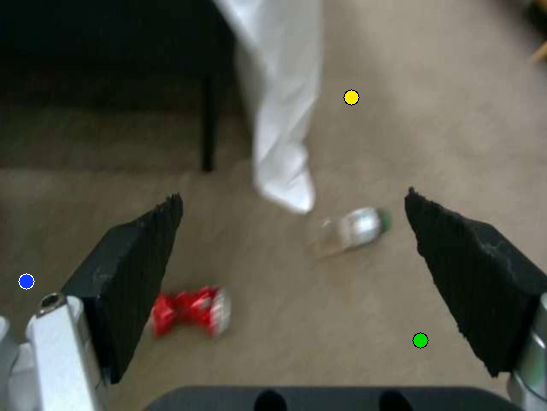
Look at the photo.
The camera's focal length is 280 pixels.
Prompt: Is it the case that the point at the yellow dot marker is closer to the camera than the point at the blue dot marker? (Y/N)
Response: N

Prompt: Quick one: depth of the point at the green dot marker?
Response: 495 millimeters

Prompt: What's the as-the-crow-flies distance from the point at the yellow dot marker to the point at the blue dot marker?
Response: 742 millimeters

